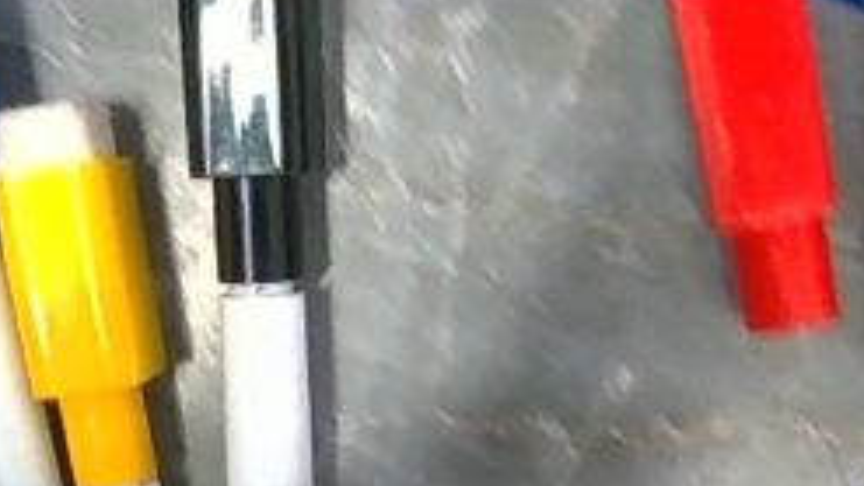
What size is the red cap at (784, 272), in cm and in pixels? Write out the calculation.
Physical span ≈ 1.0 cm
Endpoints: (776, 228), (797, 331)
Span in pixels = √((797 - 776)² + (331 - 228)²) = 105 px
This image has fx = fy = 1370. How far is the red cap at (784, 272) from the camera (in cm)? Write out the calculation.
Distance from the camera = focal length × physical span / span in pixels = 1370 × 1.0 / 105 = 13.0 cm
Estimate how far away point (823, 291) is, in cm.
12.9
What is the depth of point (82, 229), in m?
0.139
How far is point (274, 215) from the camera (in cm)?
13.8
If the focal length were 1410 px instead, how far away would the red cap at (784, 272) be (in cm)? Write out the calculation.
Distance from the camera = focal length × physical span / span in pixels = 1410 × 1.0 / 105 = 13.4 cm
